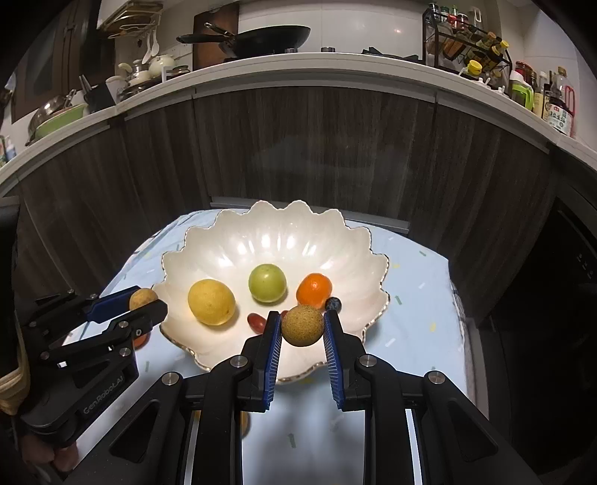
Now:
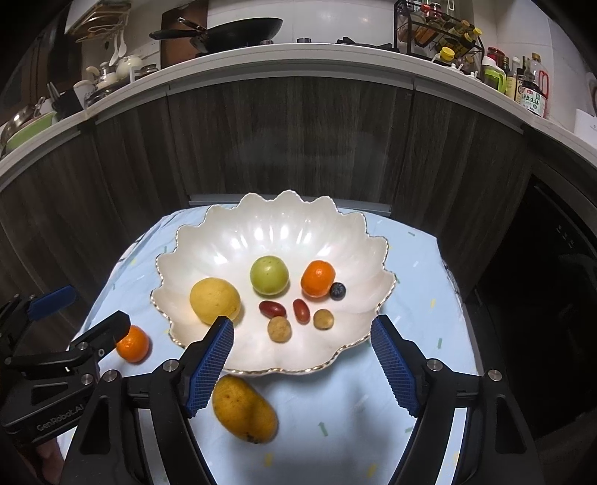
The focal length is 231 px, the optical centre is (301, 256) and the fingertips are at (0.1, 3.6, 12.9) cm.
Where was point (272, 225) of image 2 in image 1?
[280, 233]
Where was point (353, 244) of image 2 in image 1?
[356, 260]
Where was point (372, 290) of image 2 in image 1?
[366, 308]
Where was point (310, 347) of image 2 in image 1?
[293, 359]
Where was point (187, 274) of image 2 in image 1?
[190, 273]
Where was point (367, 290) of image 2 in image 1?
[362, 308]
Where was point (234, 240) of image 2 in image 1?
[241, 244]
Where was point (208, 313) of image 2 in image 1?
[202, 312]
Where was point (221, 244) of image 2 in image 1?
[228, 247]
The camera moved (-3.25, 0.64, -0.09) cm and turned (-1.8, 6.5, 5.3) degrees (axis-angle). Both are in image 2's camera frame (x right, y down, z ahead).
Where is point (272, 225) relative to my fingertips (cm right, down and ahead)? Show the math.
Match in image 1: (280, 233)
Lens distortion: small
With the camera's turn undone = (280, 233) rotated by (1.8, -6.5, -5.3) degrees = (251, 228)
Disparity in x = 251 - 272 = -21 px
Pixels from centre = 251 - 301 = -50 px
Depth = (focal length * move right - pixels from centre * move ahead) / disparity = (231 * (-3.25) - (-50) * (-0.09)) / (-21) = (-750.75 - 4.5) / (-21) = -755.25 / (-21) = 36.0 cm
Right of the camera ~ -4.6 cm
Down from the camera ~ -5.0 cm
Offset = (right, down, depth) - fingertips = (-4.6, -5.0, 36.0) - (0.1, 3.6, 12.9) = (-4.7, -8.6, 23.1) cm
Would closing now pinch that exact spot? no
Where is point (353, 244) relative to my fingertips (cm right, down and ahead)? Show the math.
Match in image 1: (356, 260)
Lens distortion: small
With the camera's turn undone = (356, 260) rotated by (1.8, -6.5, -5.3) degrees = (329, 249)
Disparity in x = 329 - 353 = -24 px
Pixels from centre = 329 - 301 = 28 px
Depth = (focal length * move right - pixels from centre * move ahead) / disparity = (231 * (-3.25) - 28 * (-0.09)) / (-24) = (-750.75 - (-2.52)) / (-24) = -748.23 / (-24) = 31.2 cm
Right of the camera = (x - centre x) * depth / focal length = (353 - 301) * 31.2 / 231 = 7.0 cm
Down from the camera = (y - centre y) * depth / focal length = (244 - 256) * 31.2 / 231 = -1.6 cm
Offset = (right, down, depth) - fingertips = (7.0, -1.6, 31.2) - (0.1, 3.6, 12.9) = (6.9, -5.2, 18.3) cm
Would closing now pinch that exact spot? no
